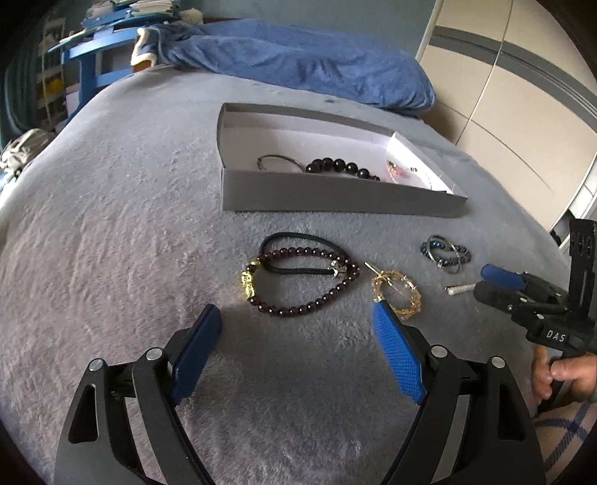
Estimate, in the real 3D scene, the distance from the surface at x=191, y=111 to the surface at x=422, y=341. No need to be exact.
0.42 m
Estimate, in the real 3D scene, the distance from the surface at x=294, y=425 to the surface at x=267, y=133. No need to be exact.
0.31 m
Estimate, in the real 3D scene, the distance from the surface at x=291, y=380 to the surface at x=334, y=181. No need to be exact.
0.13 m
